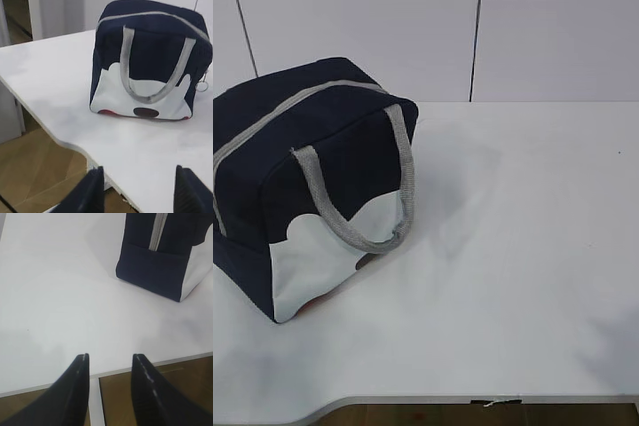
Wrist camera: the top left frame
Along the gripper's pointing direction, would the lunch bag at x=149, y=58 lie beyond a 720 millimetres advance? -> no
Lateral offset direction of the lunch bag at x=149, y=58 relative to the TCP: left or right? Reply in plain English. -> Right for the lunch bag at x=149, y=58.
